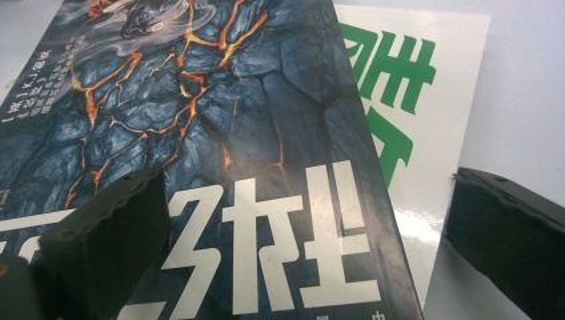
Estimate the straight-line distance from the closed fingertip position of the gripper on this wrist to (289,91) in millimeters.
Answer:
34

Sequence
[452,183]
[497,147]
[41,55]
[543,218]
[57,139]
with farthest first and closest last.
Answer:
[41,55], [57,139], [497,147], [452,183], [543,218]

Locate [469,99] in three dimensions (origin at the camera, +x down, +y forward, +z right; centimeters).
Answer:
(-2.1, 10.2, 6.6)

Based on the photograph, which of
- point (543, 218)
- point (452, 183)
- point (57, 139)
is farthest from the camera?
point (57, 139)

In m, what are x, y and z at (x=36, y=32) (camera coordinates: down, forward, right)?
(-0.107, 0.243, -0.207)

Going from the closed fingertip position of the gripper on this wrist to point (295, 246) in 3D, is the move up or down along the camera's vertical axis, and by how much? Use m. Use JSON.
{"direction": "down", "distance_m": 0.018}

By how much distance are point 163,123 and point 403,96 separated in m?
0.096

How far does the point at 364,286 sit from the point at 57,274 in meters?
0.067

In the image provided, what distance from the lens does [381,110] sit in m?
0.108

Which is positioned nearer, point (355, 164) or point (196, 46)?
point (355, 164)

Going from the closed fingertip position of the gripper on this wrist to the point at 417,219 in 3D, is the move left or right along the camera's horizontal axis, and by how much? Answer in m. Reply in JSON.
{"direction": "right", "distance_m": 0.032}

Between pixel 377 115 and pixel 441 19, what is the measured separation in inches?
2.35

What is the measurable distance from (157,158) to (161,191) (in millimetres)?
36

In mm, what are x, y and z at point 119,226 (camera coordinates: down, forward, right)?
(15, 64, -36)

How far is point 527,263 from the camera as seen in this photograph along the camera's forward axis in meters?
0.062

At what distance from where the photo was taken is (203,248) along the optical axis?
3.49 inches

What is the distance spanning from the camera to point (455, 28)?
121mm

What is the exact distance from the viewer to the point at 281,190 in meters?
0.093

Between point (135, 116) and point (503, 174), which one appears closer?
point (503, 174)

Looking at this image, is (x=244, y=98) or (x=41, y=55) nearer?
(x=244, y=98)

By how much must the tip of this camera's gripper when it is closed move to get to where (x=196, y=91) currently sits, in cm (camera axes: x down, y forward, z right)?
(-3.6, 1.3, -4.6)

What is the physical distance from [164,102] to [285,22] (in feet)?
0.219

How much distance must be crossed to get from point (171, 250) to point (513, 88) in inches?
5.76

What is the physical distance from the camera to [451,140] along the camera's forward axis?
3.77 inches

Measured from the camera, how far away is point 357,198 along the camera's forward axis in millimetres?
85

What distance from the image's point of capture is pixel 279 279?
0.079 meters

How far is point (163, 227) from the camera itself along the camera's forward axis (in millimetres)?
86
